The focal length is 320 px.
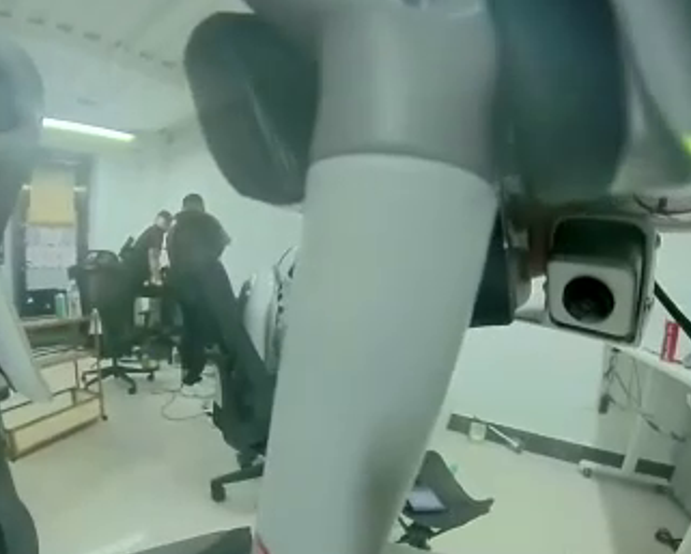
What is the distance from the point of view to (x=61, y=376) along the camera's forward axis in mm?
1931

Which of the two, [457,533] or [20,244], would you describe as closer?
[457,533]

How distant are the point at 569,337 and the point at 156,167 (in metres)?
4.987

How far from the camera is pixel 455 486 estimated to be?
860mm

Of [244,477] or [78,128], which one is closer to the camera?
[244,477]

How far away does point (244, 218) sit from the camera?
320.7 cm

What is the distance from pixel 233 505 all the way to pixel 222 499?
0.195 feet

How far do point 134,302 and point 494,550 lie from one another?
110.21 inches

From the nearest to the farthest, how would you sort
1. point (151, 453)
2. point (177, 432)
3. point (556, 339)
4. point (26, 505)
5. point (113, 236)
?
point (26, 505)
point (151, 453)
point (177, 432)
point (556, 339)
point (113, 236)

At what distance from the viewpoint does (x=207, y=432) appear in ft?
5.341

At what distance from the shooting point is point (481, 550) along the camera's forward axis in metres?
0.944

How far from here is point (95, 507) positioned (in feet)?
2.592

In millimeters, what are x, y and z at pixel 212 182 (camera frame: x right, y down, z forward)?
(-1449, -1119, 3505)

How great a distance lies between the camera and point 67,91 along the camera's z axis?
2.603 metres

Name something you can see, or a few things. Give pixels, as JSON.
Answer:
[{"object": "pale handle", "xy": [386, 382]}]

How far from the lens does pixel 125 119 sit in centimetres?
349.2

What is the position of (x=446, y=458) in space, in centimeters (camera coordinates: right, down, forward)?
(62.3, 100.1, 167.6)

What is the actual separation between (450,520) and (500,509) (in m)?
0.777
